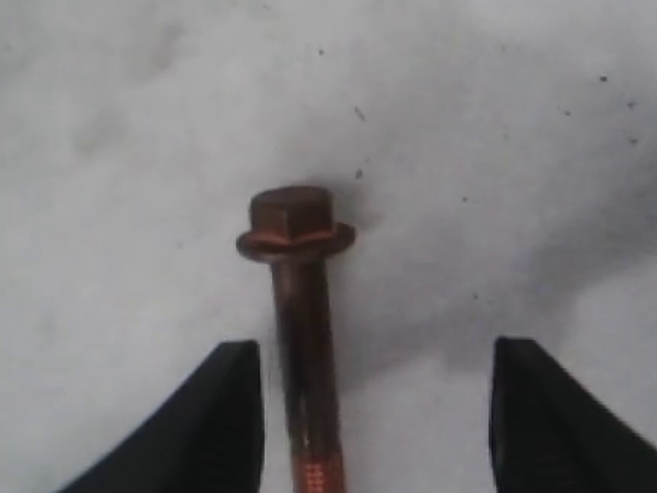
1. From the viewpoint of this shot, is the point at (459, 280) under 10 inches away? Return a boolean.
true
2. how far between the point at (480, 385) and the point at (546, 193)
approx. 1.6 inches
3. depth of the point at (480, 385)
approx. 5.7 inches
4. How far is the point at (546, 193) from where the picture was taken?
approx. 5.4 inches
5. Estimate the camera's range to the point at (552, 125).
approx. 5.3 inches
